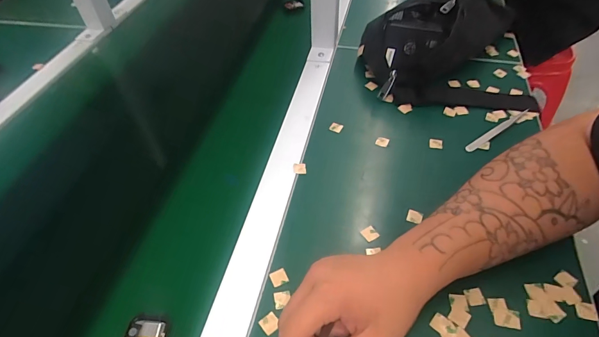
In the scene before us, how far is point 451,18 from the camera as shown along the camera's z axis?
529 mm

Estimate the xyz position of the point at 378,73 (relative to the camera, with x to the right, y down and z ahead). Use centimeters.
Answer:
(12.0, -14.4, 54.7)

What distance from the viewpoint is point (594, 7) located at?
3.126 ft

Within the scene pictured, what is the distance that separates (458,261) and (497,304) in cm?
7.2

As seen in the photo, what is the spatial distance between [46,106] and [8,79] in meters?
0.15

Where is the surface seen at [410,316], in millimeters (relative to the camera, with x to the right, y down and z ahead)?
(87, 116, 282)

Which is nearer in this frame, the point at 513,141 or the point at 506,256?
the point at 506,256

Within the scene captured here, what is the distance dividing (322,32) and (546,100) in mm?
944

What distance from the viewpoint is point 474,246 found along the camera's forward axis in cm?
31.2

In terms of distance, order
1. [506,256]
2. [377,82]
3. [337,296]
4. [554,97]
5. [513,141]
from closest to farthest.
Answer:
[337,296] < [506,256] < [513,141] < [377,82] < [554,97]

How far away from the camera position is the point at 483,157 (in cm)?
45.9

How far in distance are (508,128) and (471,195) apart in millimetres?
196

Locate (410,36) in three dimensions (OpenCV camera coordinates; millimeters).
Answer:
(153, -184, 500)

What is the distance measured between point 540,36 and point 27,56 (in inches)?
46.84

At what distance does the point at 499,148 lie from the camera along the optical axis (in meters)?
0.47

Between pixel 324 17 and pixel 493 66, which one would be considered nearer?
pixel 493 66

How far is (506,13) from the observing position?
0.60 metres

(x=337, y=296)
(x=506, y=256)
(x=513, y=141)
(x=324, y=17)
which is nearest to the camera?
(x=337, y=296)

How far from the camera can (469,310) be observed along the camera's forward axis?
32.8cm

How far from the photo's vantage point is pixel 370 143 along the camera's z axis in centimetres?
47.7

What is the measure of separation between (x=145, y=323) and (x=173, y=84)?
632 mm

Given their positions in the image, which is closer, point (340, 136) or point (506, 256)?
point (506, 256)

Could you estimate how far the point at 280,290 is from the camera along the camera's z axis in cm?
34.3
